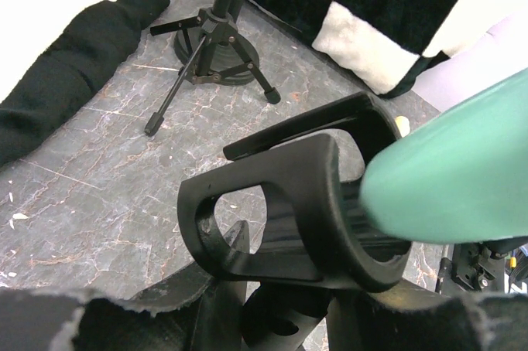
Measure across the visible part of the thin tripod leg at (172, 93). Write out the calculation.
True size ≈ 10.9 cm
Edges: (147, 135), (206, 37)
Size in the image = √((206 - 147)² + (135 - 37)²) = 114 px
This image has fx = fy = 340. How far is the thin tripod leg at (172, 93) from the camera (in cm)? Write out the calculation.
Depth = focal length × true size / size in the image = 340 × 10.9 / 114 = 32.5 cm
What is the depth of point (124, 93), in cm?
33.2
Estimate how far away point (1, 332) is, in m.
0.032
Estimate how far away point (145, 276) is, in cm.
24.5
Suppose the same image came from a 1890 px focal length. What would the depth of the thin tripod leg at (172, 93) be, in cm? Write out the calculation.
Depth = focal length × true size / size in the image = 1890 × 10.9 / 114 = 180.7 cm
